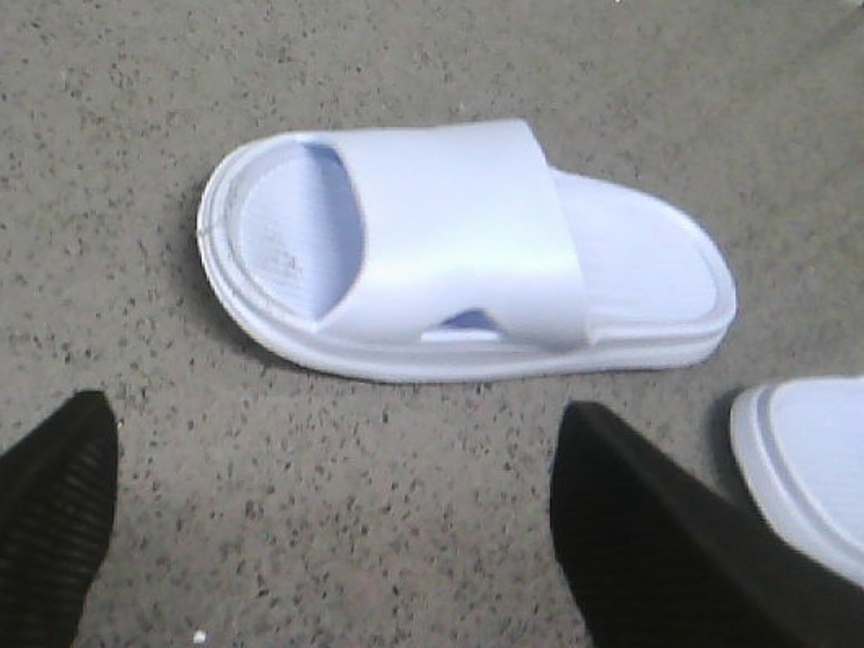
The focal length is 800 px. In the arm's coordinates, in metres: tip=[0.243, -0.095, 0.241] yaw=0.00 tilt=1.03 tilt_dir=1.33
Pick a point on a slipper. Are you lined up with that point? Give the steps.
Slipper: pixel (392, 256)
Going straight down, the gripper lands at: (137, 616)
Offset right in the image ≈ 0.055 m
Offset up in the image ≈ 0.104 m
Image right, in the arm's axes = (cos(yaw), sin(yaw)) = (cos(0.00), sin(0.00)) = (1.000, 0.000)
Image up, in the arm's axes = (-sin(yaw), cos(yaw)) = (0.000, 1.000)
Move = offset right · image right + offset up · image up = 0.055 · (1.000, 0.000) + 0.104 · (0.000, 1.000) = (0.055, 0.104) m
Target = tip + move = (0.243, -0.095) + (0.055, 0.104) = (0.298, 0.009) m
Distance to move = √(0.055² + 0.104²) = 0.118 m
Lined up (within 0.02 m)? 0.118 ≥ 0.02, so no
